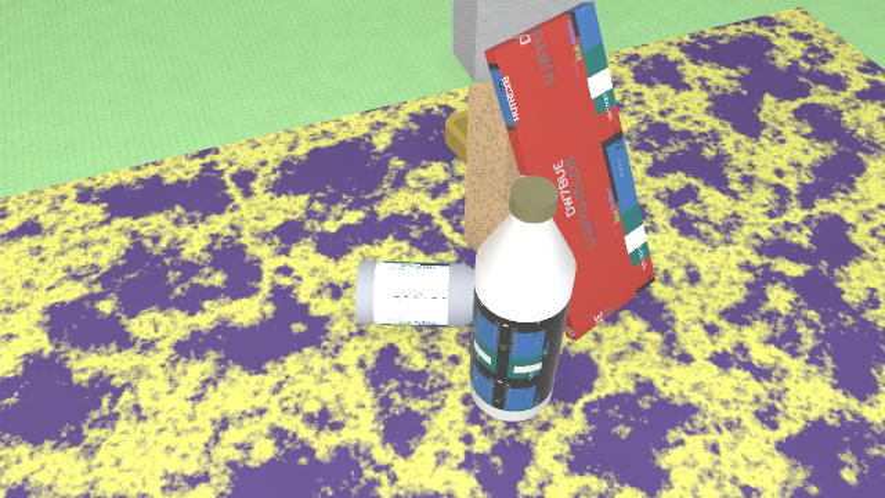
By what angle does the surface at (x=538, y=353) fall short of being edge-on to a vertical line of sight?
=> ~0 deg
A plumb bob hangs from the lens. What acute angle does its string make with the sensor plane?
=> ~48 deg
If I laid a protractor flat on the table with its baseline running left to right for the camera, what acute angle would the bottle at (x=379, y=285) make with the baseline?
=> ~2 deg
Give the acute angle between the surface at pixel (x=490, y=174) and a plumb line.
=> ~0 deg
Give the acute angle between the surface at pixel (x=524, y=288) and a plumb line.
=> ~26 deg
